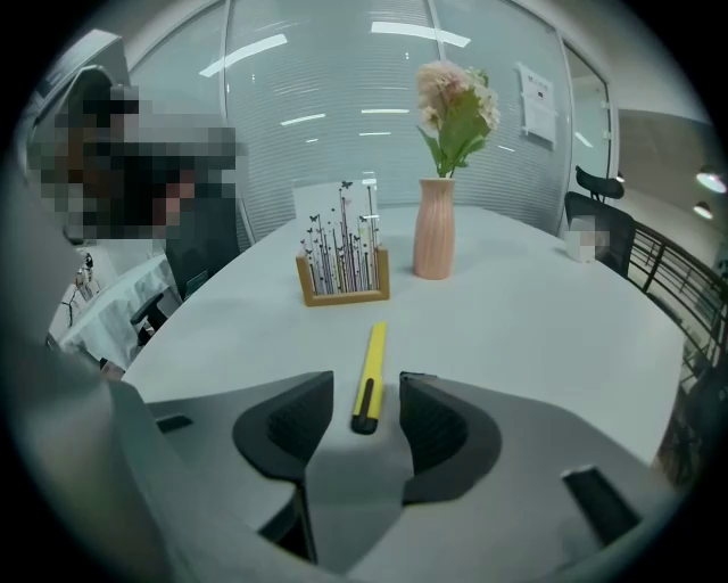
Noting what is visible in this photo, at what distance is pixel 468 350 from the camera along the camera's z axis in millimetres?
134

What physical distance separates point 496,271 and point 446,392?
25.1 centimetres

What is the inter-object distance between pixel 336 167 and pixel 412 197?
411 mm

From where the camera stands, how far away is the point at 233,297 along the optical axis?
0.240 m

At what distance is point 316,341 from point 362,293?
0.077 meters

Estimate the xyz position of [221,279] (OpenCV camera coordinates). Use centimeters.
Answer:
(-30.2, -1.7, 30.2)

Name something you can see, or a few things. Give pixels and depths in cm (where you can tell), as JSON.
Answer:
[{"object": "vase", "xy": [432, 231], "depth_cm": 19.9}, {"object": "table", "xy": [535, 331]}, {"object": "stand", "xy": [340, 271], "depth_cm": 19.9}]

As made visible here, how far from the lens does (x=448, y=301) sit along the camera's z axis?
0.192 metres

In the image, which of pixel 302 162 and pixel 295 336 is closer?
pixel 295 336

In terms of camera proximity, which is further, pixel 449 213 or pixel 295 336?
pixel 449 213

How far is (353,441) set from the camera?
87 mm

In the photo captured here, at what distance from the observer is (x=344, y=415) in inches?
4.02

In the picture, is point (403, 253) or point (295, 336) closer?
point (295, 336)

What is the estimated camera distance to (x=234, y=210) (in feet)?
2.430

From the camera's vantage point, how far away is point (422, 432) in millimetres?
77

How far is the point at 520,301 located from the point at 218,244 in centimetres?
116.4

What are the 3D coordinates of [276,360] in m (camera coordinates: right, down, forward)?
(-0.081, 0.067, 0.143)

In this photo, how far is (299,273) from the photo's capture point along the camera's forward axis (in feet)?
0.619
